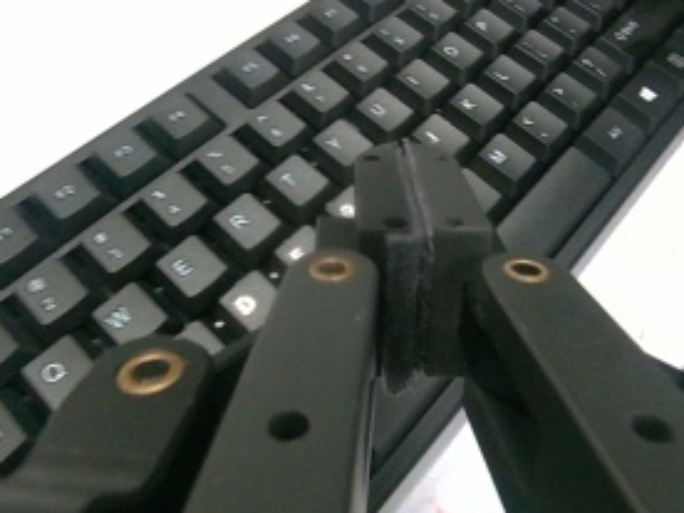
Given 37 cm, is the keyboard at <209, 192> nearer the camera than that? yes
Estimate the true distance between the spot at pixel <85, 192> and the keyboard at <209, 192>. 3.2 cm
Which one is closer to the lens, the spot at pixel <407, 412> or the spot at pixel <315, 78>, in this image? the spot at pixel <407, 412>
